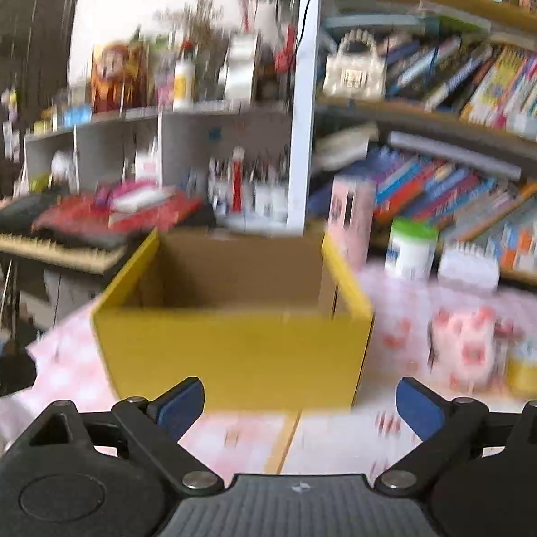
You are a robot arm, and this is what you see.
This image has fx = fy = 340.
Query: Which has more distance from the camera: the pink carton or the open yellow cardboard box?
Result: The pink carton.
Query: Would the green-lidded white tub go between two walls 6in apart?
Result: Yes.
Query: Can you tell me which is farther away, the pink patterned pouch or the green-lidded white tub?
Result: The green-lidded white tub.
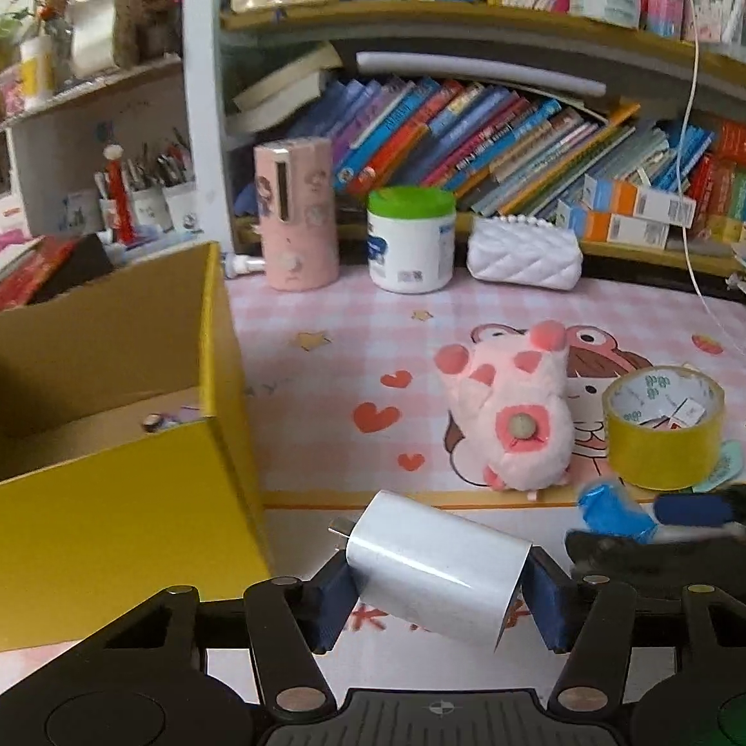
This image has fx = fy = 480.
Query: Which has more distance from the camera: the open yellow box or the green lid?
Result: The green lid.
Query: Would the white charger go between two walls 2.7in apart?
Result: Yes.
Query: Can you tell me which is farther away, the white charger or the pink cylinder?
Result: The pink cylinder.
